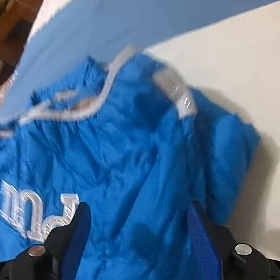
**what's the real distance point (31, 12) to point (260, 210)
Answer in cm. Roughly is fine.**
about 252 centimeters

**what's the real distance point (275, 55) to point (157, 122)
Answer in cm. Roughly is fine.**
about 12 centimeters

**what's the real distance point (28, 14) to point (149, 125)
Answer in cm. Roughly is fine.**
about 247 centimeters

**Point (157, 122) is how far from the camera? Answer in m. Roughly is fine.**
about 0.16 meters

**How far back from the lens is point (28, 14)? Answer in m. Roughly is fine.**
about 1.90 meters

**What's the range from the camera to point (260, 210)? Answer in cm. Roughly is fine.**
about 15 centimeters

